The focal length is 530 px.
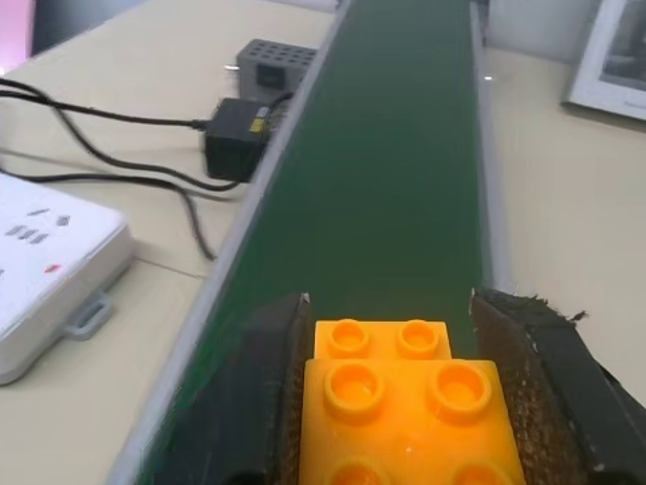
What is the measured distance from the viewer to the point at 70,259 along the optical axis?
0.232 m

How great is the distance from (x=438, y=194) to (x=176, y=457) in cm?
19.6

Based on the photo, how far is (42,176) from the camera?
31.8cm

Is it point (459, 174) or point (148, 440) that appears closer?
point (148, 440)

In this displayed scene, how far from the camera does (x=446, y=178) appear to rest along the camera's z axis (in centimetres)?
24.7

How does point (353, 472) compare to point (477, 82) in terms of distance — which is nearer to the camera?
point (353, 472)

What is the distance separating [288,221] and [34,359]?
11.8cm

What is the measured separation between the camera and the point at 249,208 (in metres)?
0.222

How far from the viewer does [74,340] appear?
23.1 cm

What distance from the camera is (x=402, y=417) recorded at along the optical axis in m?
0.082

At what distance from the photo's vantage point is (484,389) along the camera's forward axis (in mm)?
82

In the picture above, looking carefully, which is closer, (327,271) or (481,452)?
(481,452)

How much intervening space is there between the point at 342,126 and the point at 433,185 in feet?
0.205

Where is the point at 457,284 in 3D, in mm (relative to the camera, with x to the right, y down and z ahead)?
(50, 16, 196)

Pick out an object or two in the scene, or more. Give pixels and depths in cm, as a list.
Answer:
- block (408, 452): 7.7 cm

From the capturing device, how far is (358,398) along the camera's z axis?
8.6cm

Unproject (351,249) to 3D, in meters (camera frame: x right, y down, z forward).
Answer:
(0.011, 0.003, 0.207)
